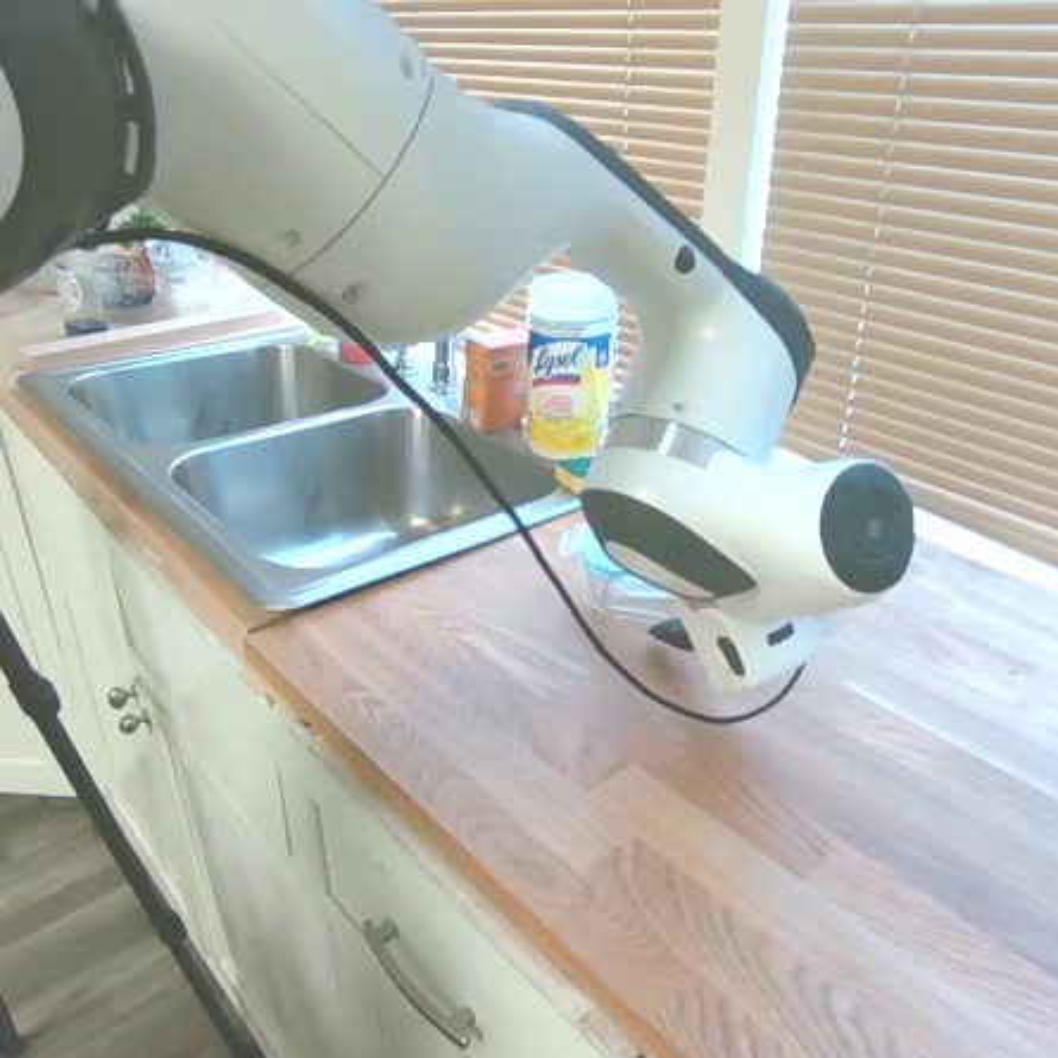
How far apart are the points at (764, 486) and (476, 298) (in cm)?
19.3
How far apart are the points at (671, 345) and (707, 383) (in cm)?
3.2
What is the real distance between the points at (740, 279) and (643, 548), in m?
0.154
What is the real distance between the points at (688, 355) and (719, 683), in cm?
28.0
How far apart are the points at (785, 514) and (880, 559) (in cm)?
5.5
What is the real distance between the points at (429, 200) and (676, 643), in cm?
49.5
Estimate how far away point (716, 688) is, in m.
0.706
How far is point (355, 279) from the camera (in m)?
0.343
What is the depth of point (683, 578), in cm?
51.3
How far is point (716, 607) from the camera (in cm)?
60.0
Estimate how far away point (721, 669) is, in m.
0.686
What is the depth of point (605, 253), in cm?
46.8
